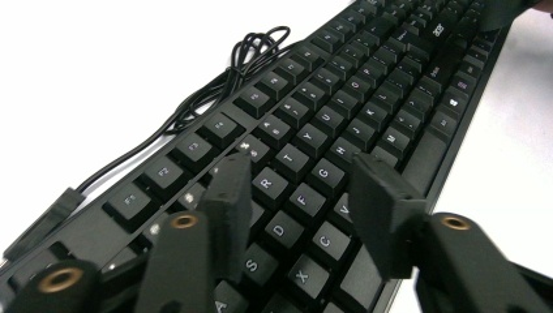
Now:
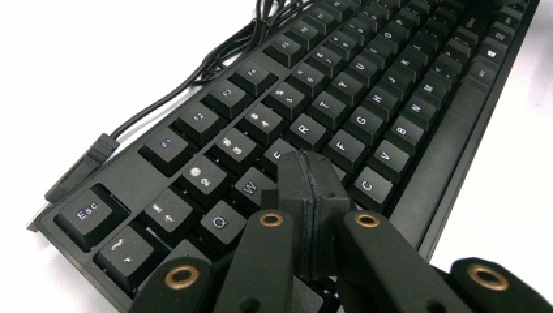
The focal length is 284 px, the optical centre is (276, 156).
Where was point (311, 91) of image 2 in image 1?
[276, 144]
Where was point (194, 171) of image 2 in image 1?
[154, 229]
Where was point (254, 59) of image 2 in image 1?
[224, 110]
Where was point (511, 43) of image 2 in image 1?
[473, 91]
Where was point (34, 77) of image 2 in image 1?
[9, 125]
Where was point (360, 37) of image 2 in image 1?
[328, 87]
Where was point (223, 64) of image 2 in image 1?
[196, 112]
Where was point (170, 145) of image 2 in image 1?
[132, 201]
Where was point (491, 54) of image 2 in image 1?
[453, 103]
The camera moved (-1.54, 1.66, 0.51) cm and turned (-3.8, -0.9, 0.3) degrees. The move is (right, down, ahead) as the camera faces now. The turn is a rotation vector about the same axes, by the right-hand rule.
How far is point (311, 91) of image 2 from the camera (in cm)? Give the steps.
Match in image 1: (276, 144)
Lens distortion: small
With the camera's turn undone = (276, 144) rotated by (3.8, 0.9, -0.3) degrees = (280, 125)
Disparity in y = 125 - 91 = 34 px
Pixels from centre = 125 - 156 = -31 px
Depth = (focal length * move down - pixels from centre * move ahead) / disparity = (284 * 1.66 - (-31) * 0.51) / 34 = (471.44 - (-15.81)) / 34 = 487.25 / 34 = 14.3 cm
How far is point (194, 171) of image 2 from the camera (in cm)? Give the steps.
Match in image 1: (154, 229)
Lens distortion: small
With the camera's turn undone = (154, 229) rotated by (3.8, 0.9, -0.3) degrees = (161, 209)
Disparity in y = 209 - 171 = 38 px
Pixels from centre = 209 - 156 = 53 px
Depth = (focal length * move down - pixels from centre * move ahead) / disparity = (284 * 1.66 - 53 * 0.51) / 38 = (471.44 - 27.03) / 38 = 444.41 / 38 = 11.7 cm
